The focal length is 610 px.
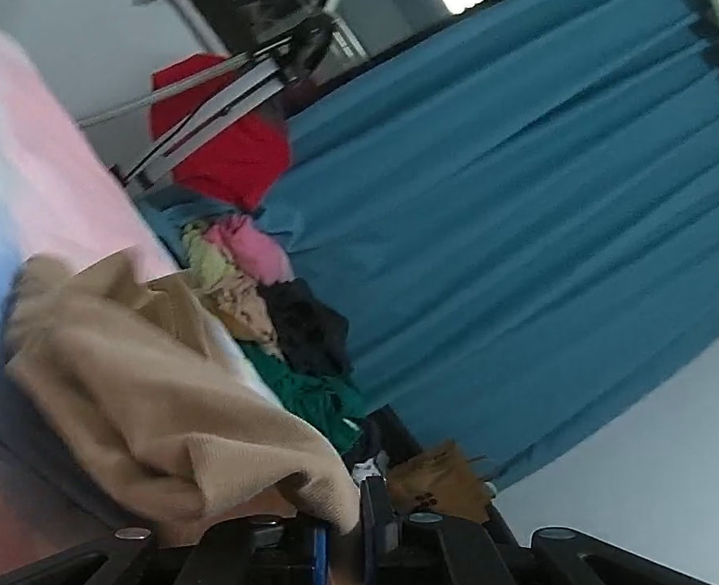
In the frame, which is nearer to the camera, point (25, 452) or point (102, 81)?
point (25, 452)

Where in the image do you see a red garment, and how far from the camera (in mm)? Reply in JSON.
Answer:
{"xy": [226, 138], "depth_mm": 1391}

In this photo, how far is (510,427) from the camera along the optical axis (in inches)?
87.62

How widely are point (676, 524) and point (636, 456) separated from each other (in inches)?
14.61

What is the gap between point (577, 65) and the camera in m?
1.778

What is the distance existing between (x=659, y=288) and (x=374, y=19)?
1443 mm

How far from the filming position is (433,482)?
1.910m

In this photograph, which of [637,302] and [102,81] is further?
[637,302]

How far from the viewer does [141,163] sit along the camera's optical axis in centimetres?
117.0

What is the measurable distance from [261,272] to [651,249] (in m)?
1.434

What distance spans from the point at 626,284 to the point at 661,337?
1.055 feet

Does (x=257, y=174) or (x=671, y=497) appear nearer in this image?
(x=257, y=174)

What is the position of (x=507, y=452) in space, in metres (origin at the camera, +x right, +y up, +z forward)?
(0.585, -0.622, 2.270)

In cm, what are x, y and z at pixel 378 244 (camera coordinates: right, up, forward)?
(6.0, 15.2, 190.3)

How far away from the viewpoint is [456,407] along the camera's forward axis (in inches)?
84.06

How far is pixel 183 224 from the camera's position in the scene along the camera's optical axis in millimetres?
1538

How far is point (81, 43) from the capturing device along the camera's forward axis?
59.98 inches

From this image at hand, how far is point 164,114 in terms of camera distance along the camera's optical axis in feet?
4.427
